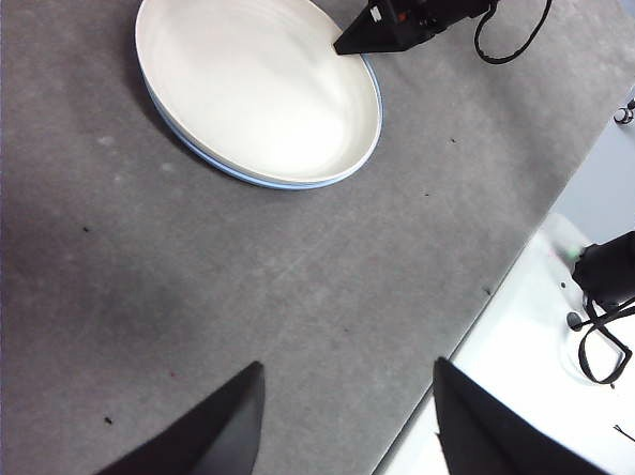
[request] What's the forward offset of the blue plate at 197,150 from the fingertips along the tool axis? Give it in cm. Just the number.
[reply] 25.6
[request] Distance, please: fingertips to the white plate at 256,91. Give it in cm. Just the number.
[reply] 34.3
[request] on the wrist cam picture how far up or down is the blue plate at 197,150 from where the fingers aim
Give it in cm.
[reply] 2.0 up
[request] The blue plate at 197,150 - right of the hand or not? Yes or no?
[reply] No
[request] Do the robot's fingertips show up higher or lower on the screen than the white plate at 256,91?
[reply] Lower
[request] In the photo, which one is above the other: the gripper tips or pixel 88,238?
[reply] Pixel 88,238
